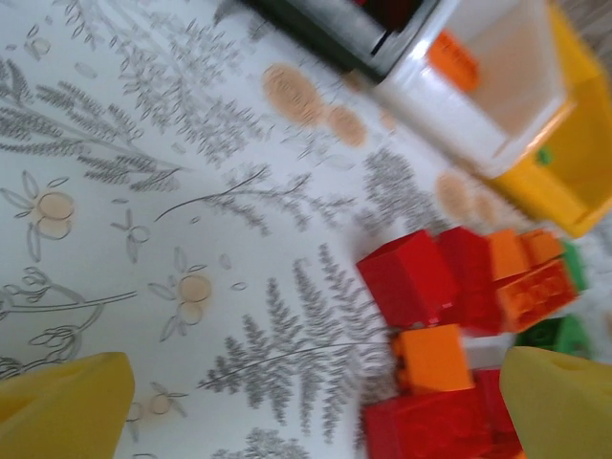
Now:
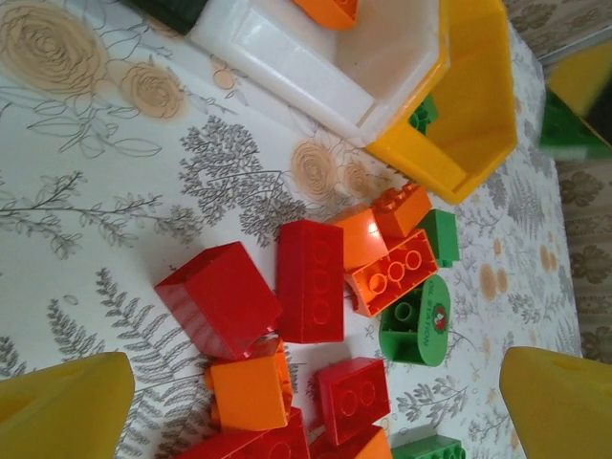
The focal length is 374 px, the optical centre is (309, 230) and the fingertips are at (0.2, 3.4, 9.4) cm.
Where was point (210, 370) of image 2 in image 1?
[400, 336]
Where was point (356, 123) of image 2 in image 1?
[491, 156]
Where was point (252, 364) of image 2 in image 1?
[439, 330]
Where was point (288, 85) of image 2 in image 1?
[443, 123]
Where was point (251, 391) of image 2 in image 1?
[438, 354]
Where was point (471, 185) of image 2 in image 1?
[591, 219]
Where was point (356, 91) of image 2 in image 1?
[493, 129]
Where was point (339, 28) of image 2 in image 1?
[465, 88]
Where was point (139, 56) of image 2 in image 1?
[337, 103]
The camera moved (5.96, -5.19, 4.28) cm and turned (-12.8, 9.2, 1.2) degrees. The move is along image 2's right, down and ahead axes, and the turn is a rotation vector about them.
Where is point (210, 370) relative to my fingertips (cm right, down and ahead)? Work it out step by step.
Same point in image 1: (400, 336)
Lens distortion: small
With the camera's turn undone = (400, 336) rotated by (12.8, -9.2, -1.2) degrees = (337, 247)
Shift in x = 337 - 210 = 127 px
Pixels from centre = 337 - 309 = 28 px
Depth = (focal length * move right - pixels from centre * move ahead) / shift = (374 * 5.96 - 28 * 4.28) / 127 = (2229.04 - 119.84) / 127 = 2109.2 / 127 = 16.6 cm
Right of the camera = (x - centre x) * depth / focal length = (210 - 309) * 16.6 / 374 = -4.4 cm
Down from the camera = (y - centre y) * depth / focal length = (370 - 230) * 16.6 / 374 = 6.2 cm
Offset = (right, down, depth) - fingertips = (-4.4, 6.2, 16.6) - (0.2, 3.4, 9.4) = (-4.6, 2.8, 7.2) cm
Between the fingers? no
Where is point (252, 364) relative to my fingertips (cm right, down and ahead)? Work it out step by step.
Same point in image 1: (439, 330)
Lens distortion: small
With the camera's turn undone = (439, 330) rotated by (12.8, -9.2, -1.2) degrees = (373, 240)
Shift in y = 240 - 364 = -124 px
Pixels from centre = 240 - 230 = 10 px
Depth = (focal length * move down - pixels from centre * move ahead) / shift = (374 * (-5.19) - 10 * 4.28) / (-124) = (-1941.06 - 42.8) / (-124) = -1983.86 / (-124) = 16.0 cm
Right of the camera = (x - centre x) * depth / focal length = (252 - 309) * 16.0 / 374 = -2.4 cm
Down from the camera = (y - centre y) * depth / focal length = (364 - 230) * 16.0 / 374 = 5.7 cm
Offset = (right, down, depth) - fingertips = (-2.4, 5.7, 16.0) - (0.2, 3.4, 9.4) = (-2.6, 2.3, 6.6) cm
Between the fingers? no
